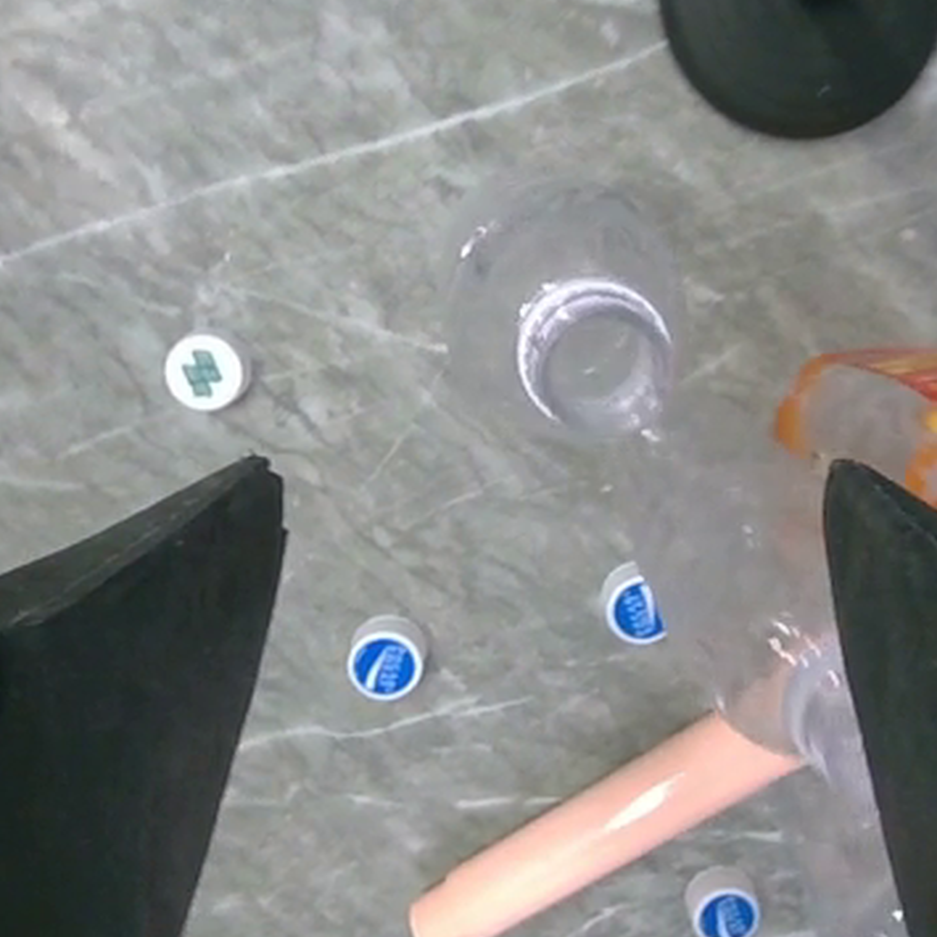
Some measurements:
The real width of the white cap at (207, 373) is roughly 30 millimeters.
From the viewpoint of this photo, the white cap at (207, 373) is 387 millimeters away.
